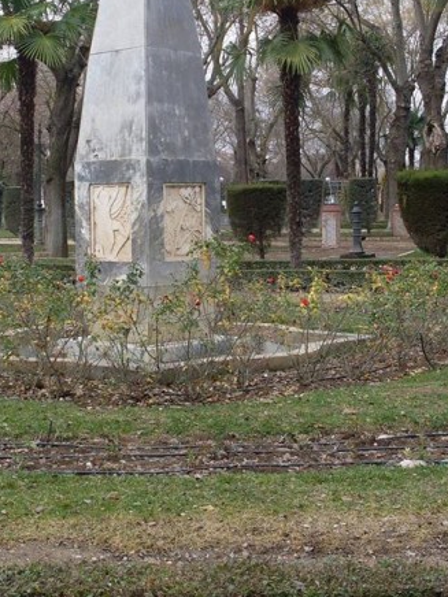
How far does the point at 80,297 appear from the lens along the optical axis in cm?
927

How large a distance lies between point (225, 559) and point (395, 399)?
14.9 ft

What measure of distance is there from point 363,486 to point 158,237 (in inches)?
181

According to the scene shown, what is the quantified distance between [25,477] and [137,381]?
115 inches

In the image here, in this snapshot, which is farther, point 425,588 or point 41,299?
point 41,299

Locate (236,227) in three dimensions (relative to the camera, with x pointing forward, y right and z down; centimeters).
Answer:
(2773, 35, -199)

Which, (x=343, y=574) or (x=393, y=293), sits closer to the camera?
(x=343, y=574)

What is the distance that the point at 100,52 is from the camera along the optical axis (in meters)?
10.3

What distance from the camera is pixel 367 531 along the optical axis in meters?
5.27

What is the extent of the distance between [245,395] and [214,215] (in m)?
2.31

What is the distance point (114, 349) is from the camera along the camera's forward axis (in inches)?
368

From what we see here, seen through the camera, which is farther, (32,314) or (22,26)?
(22,26)

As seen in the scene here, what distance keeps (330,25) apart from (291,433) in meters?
28.8

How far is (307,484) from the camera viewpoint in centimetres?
612

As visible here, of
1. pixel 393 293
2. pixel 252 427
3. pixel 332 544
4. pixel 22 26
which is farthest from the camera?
pixel 22 26

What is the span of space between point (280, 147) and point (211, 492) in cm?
5593

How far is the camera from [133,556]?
4878 mm

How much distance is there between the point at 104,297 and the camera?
9.30 m

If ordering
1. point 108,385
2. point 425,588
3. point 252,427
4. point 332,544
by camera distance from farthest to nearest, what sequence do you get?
point 108,385
point 252,427
point 332,544
point 425,588

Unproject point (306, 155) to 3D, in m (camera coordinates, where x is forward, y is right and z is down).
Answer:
(55.82, 4.67, -8.14)

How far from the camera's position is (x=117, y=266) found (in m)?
10.2

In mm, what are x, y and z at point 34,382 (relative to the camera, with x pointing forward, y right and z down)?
(9185, -1771, 789)

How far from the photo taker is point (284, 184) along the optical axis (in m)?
28.2
